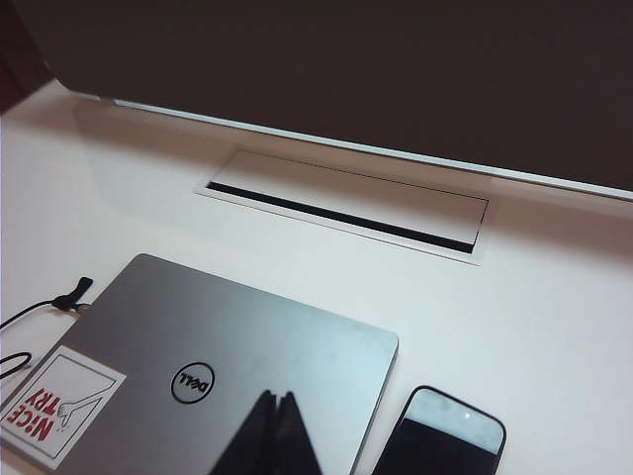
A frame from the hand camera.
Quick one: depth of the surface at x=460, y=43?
46.2 cm
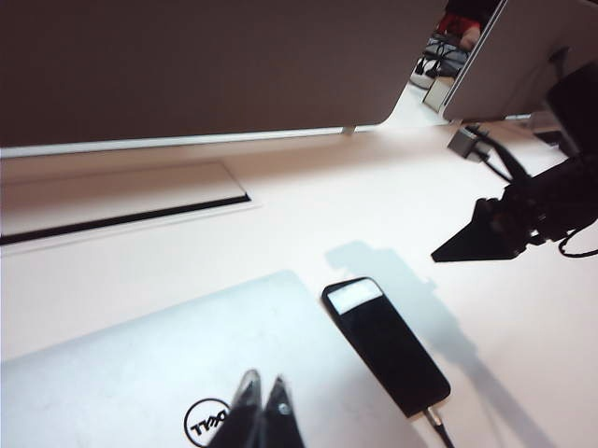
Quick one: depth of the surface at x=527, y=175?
38.4 cm
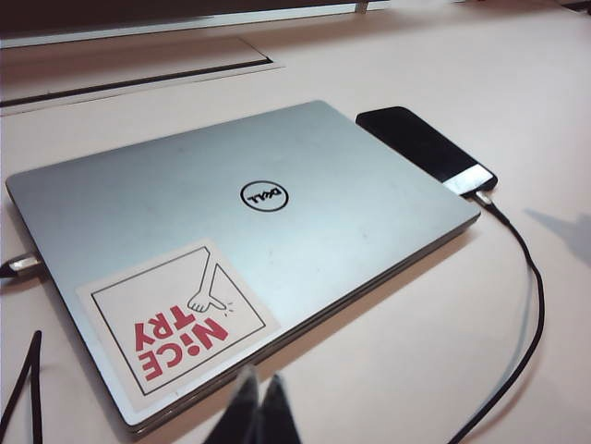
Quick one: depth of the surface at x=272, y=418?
8.1 cm
